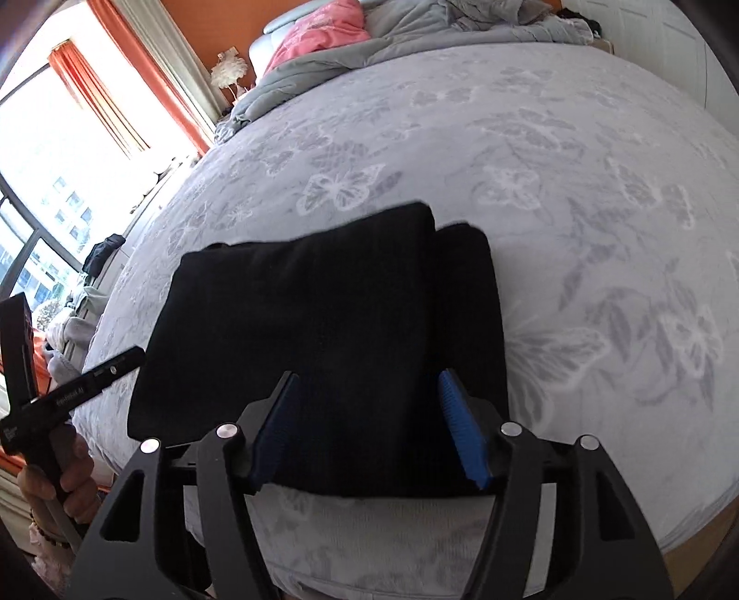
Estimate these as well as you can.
spatial distance the pants @ (323, 323) to the surface at (372, 133): 35 centimetres
measured depth of the surface at (167, 119): 131 centimetres
distance from camera to the pants @ (323, 323): 17 centimetres
